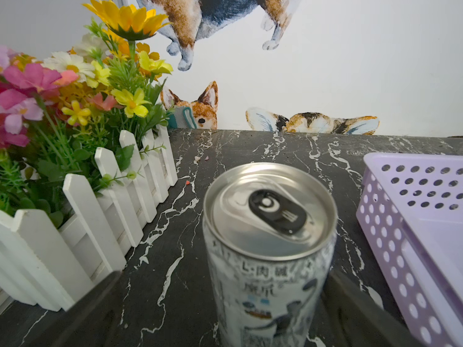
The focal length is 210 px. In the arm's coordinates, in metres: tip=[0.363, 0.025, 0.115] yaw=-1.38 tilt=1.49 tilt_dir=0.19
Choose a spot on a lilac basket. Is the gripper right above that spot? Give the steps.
Lilac basket: pixel (443, 210)
Going straight down, the gripper lands at: (227, 281)
Offset right in the picture ≈ 0.253 m
Offset up in the picture ≈ 0.123 m
Picture right, in the arm's axes = (cos(yaw), sin(yaw)) = (cos(-1.38), sin(-1.38)) = (0.190, -0.982)
Picture up, in the arm's axes = (-sin(yaw), cos(yaw)) = (0.982, 0.190)
Move = offset right × picture right + offset up × picture up = 0.253 × (0.190, -0.982) + 0.123 × (0.982, 0.190) = (0.169, -0.225) m
New position = tip + move = (0.363, 0.025) + (0.169, -0.225) = (0.532, -0.200) m
Length of the move = √(0.169² + (-0.225)²) = 0.281 m
Lined up (within 0.02 m)? 0.281 ≥ 0.02, so no
